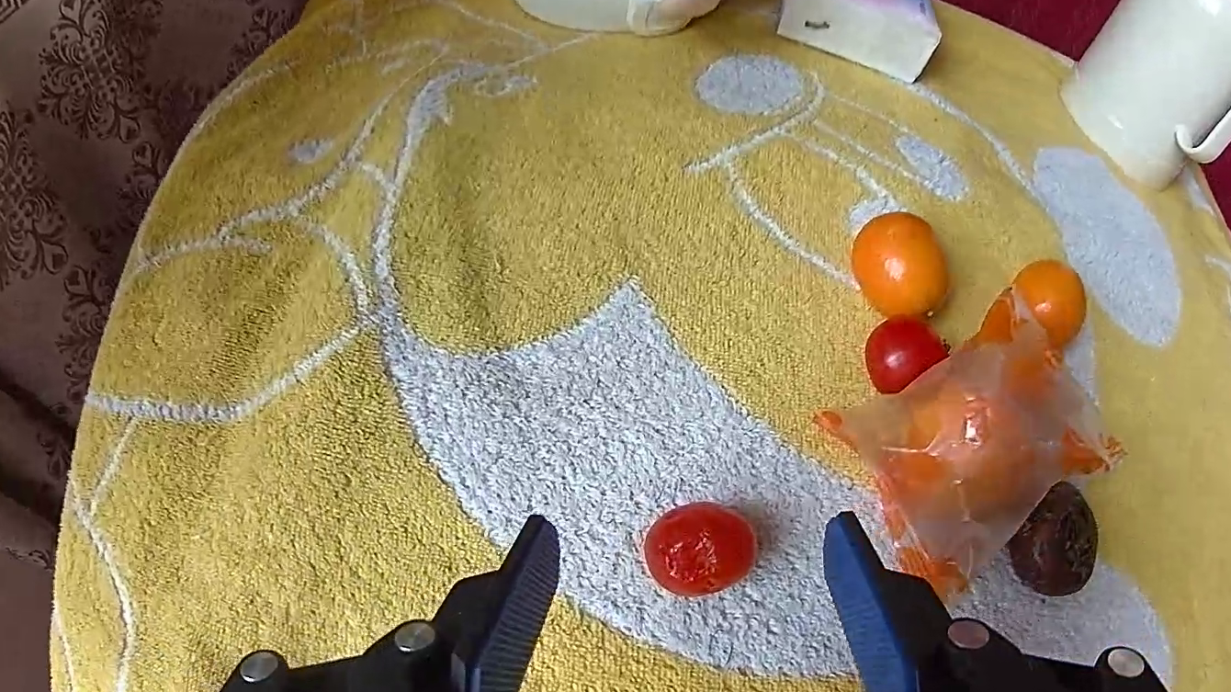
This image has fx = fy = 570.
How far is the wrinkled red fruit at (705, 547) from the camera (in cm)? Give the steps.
Physical size ~ 3.1 cm
Edges: (644, 562), (757, 536)
Size in pixels = sqrt((757 - 644)**2 + (562 - 536)**2) = 116 px
Distance = focal length * physical size / size in pixels = 570 * 3.1 / 116 = 15.2 cm
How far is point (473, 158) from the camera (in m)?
0.21
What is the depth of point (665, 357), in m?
0.19
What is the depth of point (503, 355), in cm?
17.9
